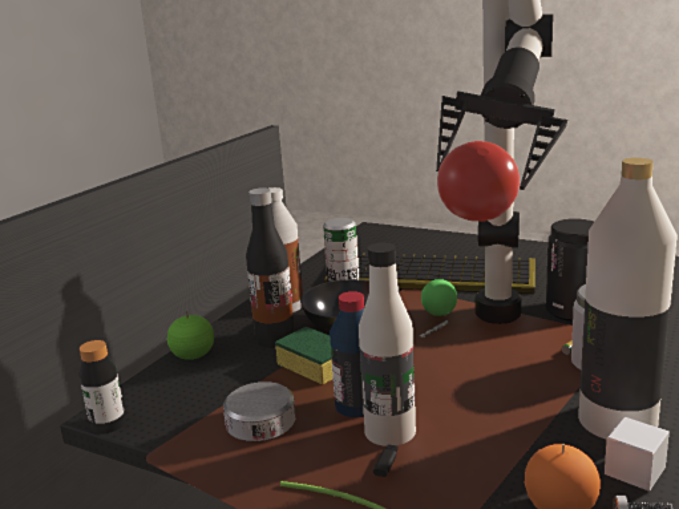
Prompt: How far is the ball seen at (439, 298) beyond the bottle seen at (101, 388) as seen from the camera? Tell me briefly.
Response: Something like 22.9 centimetres.

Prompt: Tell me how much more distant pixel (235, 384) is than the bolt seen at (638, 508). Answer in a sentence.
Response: Pixel (235, 384) sits 29.6 centimetres further back.

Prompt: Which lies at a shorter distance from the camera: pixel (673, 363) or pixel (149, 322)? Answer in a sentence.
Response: Pixel (673, 363) is the nearer one.

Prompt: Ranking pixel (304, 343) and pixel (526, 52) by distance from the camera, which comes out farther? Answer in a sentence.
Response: Pixel (304, 343) is more distant.

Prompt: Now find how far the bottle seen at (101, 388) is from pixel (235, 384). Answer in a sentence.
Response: It's about 18.1 centimetres.

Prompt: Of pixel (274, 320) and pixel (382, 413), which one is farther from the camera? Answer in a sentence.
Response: Pixel (274, 320) sits farther back.

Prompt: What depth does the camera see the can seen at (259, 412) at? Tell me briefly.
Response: About 85.9 centimetres from the camera.

